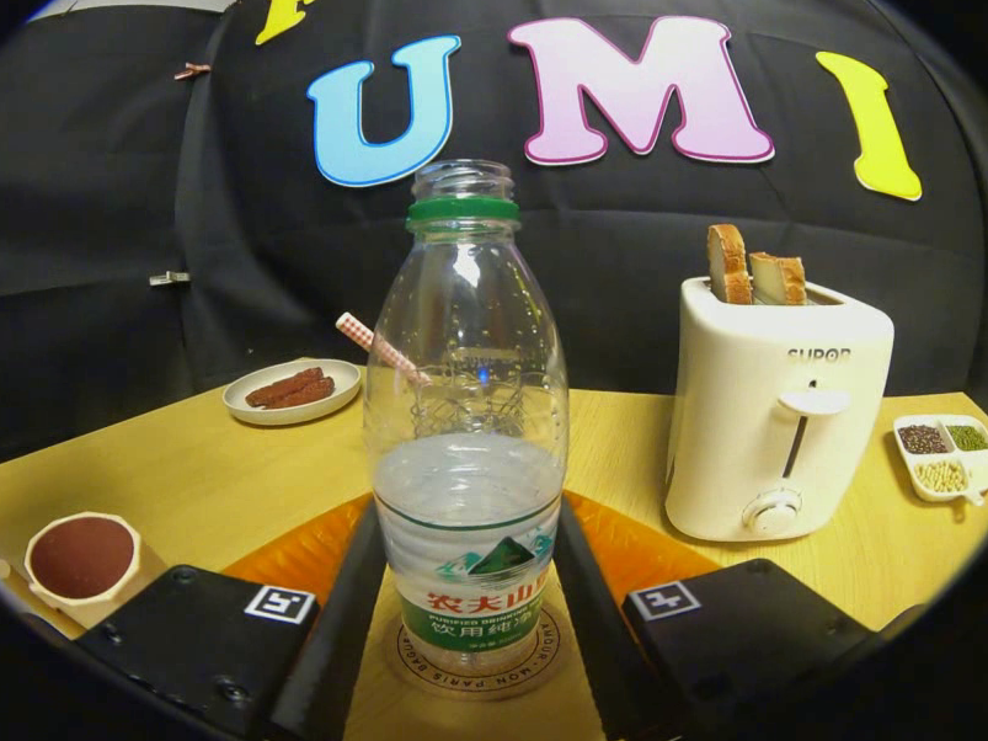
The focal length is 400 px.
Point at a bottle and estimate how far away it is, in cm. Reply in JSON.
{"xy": [464, 384], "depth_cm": 9.7}
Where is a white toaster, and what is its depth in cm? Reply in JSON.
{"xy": [781, 382], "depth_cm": 13.7}
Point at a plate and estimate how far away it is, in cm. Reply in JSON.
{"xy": [338, 369], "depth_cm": 58.2}
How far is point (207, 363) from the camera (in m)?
0.872
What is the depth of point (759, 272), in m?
0.238
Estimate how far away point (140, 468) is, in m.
0.310
